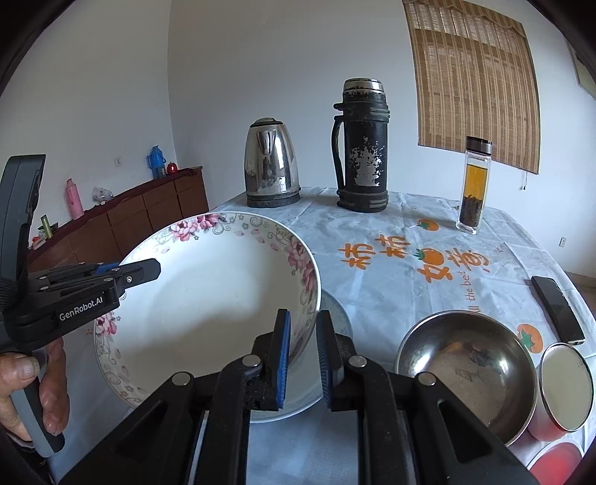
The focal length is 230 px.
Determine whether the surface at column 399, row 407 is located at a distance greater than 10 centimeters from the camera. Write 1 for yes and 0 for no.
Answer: 0
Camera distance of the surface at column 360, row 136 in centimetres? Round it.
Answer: 45 centimeters
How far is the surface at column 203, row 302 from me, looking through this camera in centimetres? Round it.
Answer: 16 centimeters
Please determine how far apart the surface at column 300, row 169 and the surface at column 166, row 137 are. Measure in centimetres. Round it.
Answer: 172 centimeters
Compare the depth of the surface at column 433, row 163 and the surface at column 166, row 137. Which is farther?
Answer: The surface at column 166, row 137
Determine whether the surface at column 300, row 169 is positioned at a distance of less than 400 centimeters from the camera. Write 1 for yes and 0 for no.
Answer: 1
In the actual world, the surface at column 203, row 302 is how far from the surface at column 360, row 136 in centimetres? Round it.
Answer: 47 centimeters
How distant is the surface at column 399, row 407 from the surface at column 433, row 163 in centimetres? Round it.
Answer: 187 centimeters
